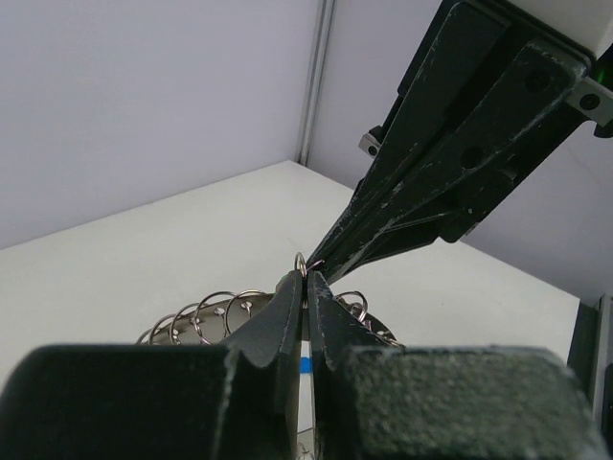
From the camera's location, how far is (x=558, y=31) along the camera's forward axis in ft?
0.42

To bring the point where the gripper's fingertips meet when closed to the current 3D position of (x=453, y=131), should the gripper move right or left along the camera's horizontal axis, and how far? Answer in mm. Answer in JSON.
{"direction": "right", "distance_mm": 58}

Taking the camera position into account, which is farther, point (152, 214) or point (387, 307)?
point (152, 214)

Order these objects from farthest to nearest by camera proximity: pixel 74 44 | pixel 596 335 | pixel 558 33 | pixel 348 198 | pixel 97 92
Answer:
pixel 348 198
pixel 596 335
pixel 97 92
pixel 74 44
pixel 558 33

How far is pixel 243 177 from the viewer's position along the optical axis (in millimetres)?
869

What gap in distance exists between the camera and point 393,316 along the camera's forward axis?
1.810 feet

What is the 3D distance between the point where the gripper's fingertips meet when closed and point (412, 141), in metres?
0.07

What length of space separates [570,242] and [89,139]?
2.820 feet

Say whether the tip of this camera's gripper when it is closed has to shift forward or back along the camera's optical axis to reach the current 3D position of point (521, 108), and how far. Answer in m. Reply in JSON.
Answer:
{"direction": "back", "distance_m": 0.019}

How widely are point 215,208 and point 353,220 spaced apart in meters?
0.61

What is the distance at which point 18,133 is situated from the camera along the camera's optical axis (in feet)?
1.64

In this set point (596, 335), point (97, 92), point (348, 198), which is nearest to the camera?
point (97, 92)

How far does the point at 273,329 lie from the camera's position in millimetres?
88

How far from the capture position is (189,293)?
526mm

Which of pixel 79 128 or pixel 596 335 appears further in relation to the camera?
pixel 596 335

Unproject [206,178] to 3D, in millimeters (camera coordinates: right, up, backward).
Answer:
(-220, 123, -807)

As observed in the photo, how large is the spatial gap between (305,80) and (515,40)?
2.740ft

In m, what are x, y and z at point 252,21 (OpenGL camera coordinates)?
(-0.107, 0.408, -0.710)

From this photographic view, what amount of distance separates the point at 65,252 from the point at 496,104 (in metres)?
0.60

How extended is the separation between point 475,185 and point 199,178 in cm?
70.1

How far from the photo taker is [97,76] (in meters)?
0.54

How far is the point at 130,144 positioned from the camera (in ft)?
2.08

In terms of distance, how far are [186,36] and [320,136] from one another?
432 millimetres

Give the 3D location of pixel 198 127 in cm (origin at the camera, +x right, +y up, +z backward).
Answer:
(-21.4, 21.0, -73.0)

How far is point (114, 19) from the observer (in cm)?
52.4

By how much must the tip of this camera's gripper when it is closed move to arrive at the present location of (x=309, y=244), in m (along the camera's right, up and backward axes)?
(0.004, 0.001, -0.530)

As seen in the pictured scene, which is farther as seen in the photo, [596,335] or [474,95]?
[596,335]
